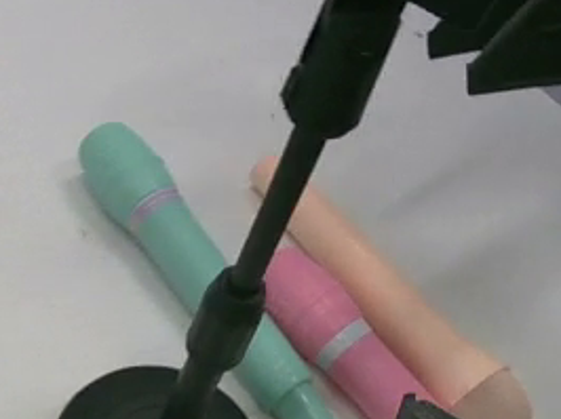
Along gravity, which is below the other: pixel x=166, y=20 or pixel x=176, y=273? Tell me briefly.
The one that's lower is pixel x=166, y=20.

